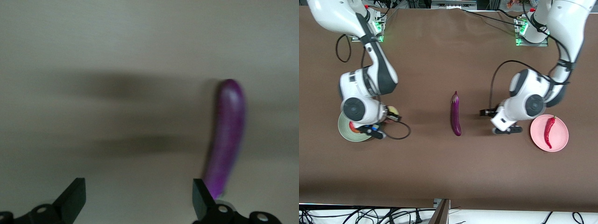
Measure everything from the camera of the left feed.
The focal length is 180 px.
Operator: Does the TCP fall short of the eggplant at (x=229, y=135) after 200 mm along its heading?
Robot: No.
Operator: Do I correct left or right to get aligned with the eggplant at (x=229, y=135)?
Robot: Right.
